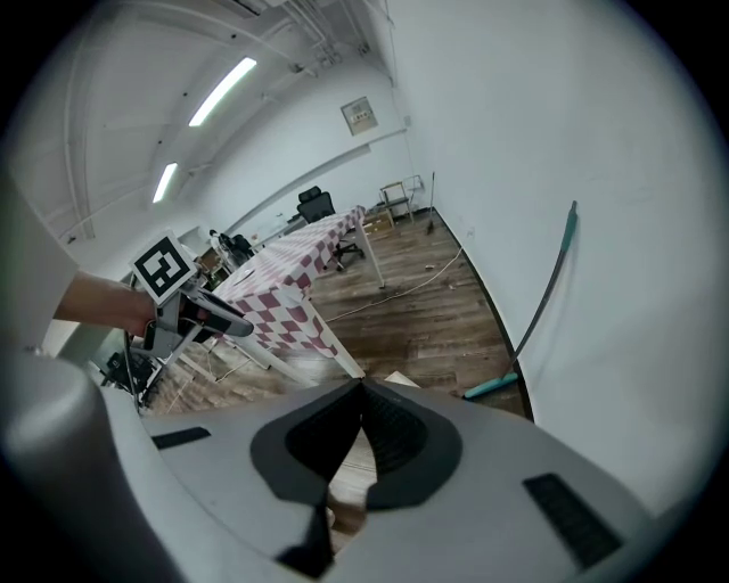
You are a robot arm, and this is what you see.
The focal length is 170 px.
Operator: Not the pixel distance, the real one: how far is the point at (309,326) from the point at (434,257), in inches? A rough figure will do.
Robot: 58 in.
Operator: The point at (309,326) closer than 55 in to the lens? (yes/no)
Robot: Yes.
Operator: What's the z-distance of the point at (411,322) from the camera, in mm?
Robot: 1148 mm.
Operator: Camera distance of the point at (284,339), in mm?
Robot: 737 mm.
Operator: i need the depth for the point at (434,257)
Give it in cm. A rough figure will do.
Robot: 164 cm.
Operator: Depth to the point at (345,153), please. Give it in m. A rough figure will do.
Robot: 2.42 m.
